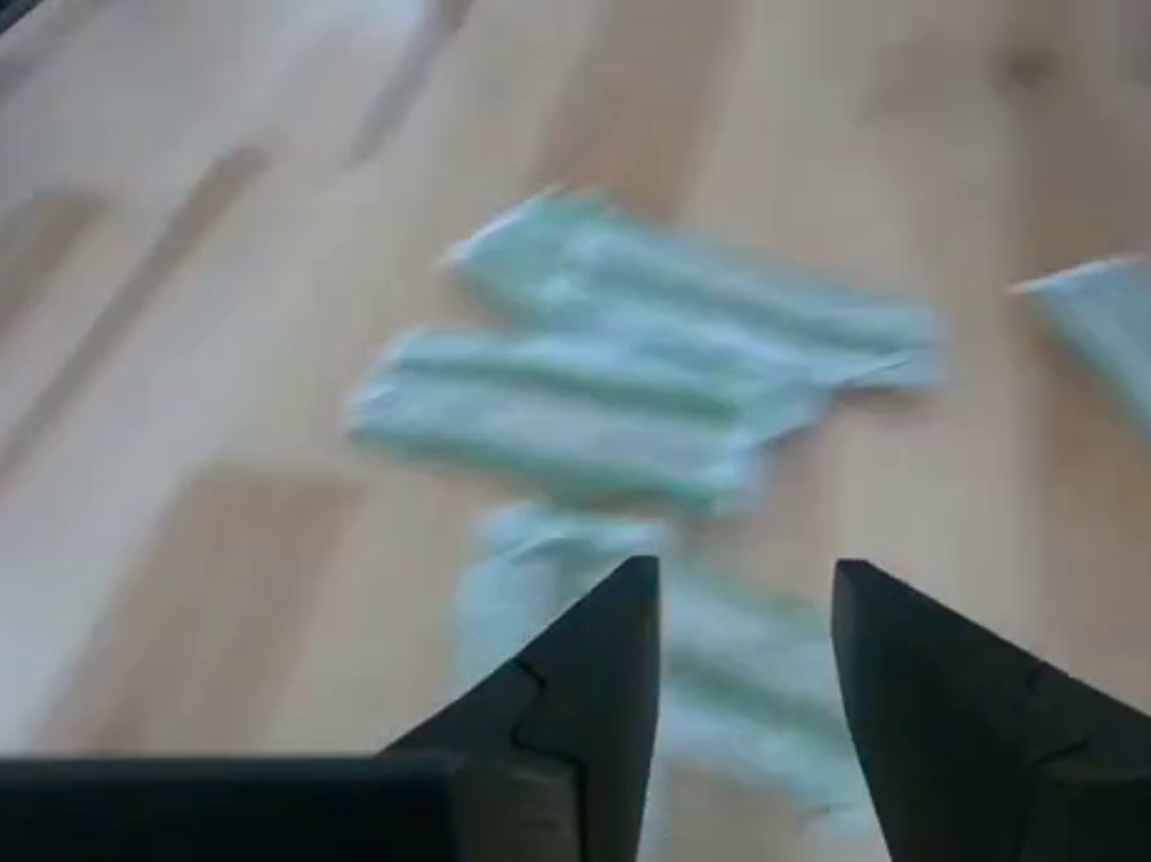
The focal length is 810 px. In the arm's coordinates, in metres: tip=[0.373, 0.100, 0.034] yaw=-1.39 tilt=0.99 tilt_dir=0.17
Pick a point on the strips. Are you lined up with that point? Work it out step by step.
Strips: at (624, 374)
Spot straight below the gripper: (728, 698)
Offset right in the image: about -0.020 m
Offset up in the image: about 0.070 m
Image right, in the arm's axes = (cos(yaw), sin(yaw)) = (cos(-1.39), sin(-1.39)) = (0.180, -0.984)
Image up, in the arm's axes = (-sin(yaw), cos(yaw)) = (0.984, 0.180)
Move = offset right * image right + offset up * image up = -0.020 * (0.180, -0.984) + 0.070 * (0.984, 0.180) = (0.065, 0.032) m
Target = tip + move = (0.373, 0.100) + (0.065, 0.032) = (0.438, 0.132) m
Distance to move = sqrt(0.065^2 + 0.032^2) = 0.072 m
Lined up (within 0.02 m)? 0.072 >= 0.02, so no
